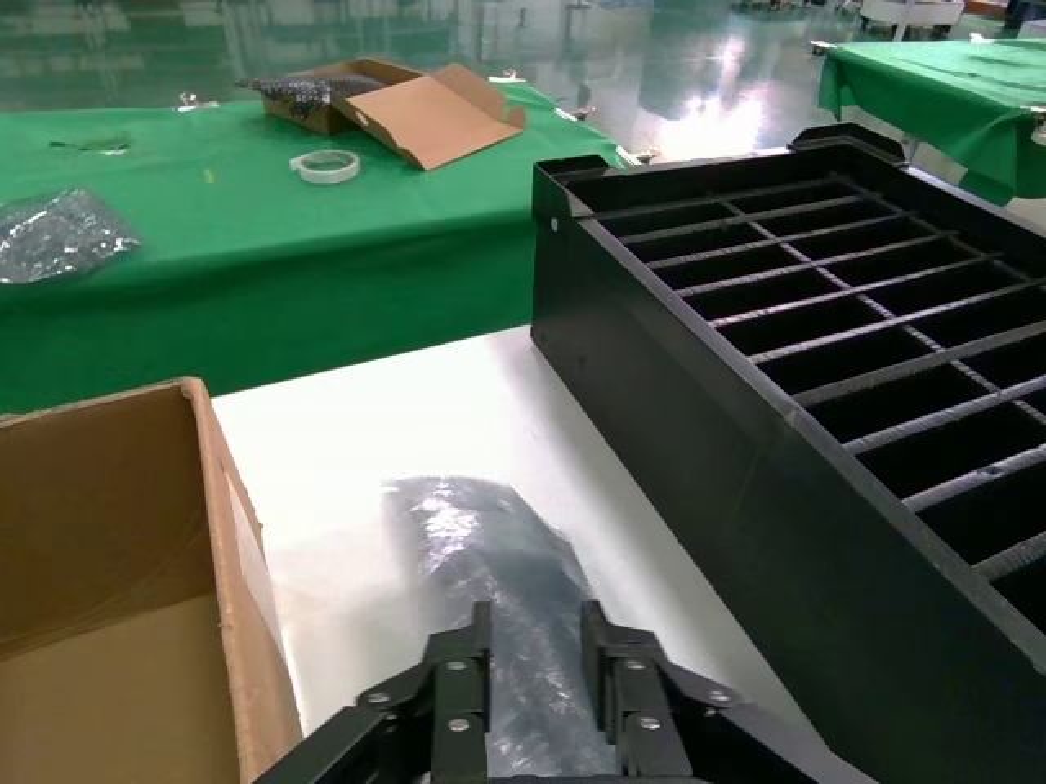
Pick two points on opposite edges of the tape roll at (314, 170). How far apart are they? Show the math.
True size ≈ 9.4 cm
Edge pixels: (291, 167), (358, 167)
Size in pixels = 358 - 291 = 67 px
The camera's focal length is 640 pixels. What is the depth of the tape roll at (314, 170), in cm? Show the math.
Depth = focal length * true size / size in pixels = 640 * 9.4 / 67 = 89.8 cm
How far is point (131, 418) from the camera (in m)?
0.286
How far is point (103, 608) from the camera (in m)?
0.351
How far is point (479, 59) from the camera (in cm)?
413.6
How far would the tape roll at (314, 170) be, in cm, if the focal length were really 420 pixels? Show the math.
Depth = focal length * true size / size in pixels = 420 * 9.4 / 67 = 58.9 cm
